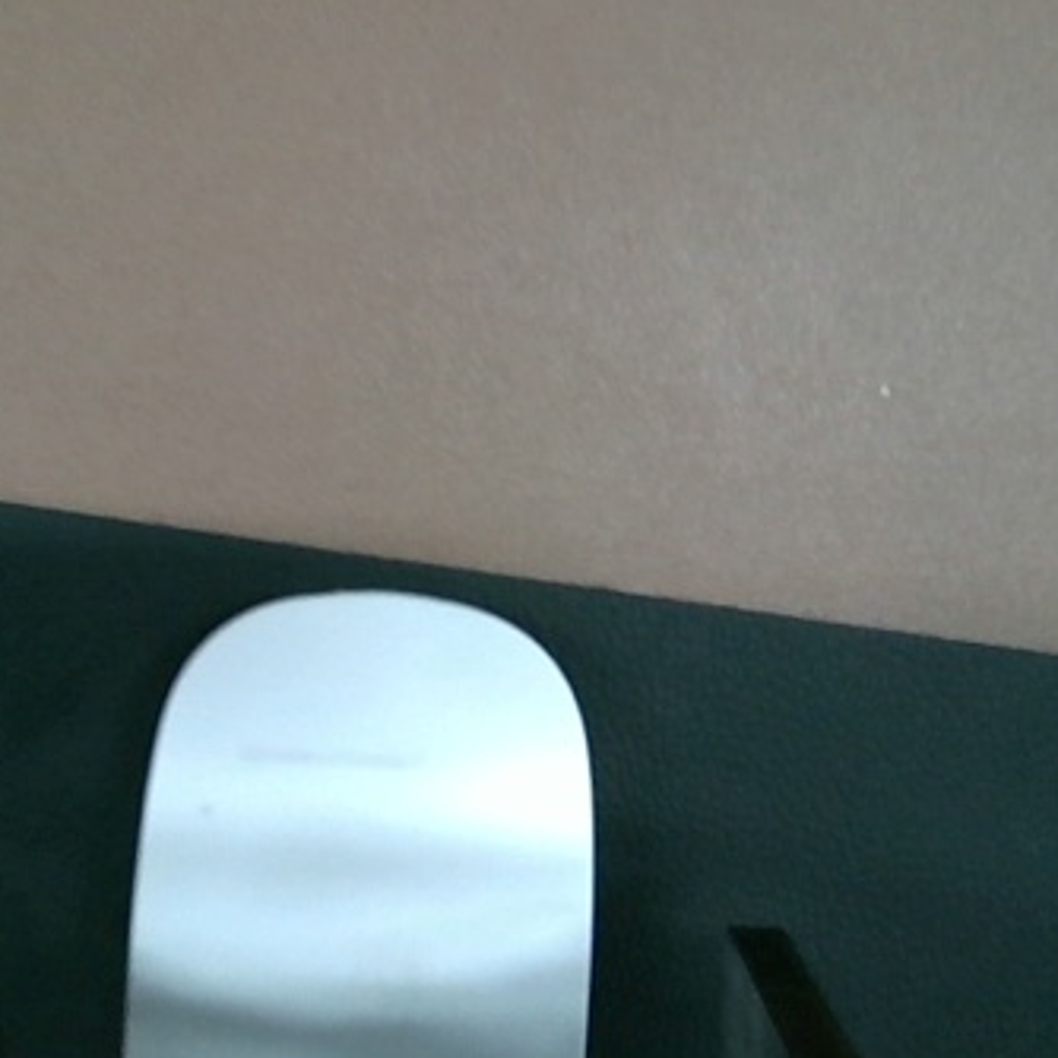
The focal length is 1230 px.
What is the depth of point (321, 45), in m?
0.165
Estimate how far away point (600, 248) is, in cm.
16.9
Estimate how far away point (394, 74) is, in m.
0.166
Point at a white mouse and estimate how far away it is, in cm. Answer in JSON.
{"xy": [353, 888], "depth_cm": 16.0}
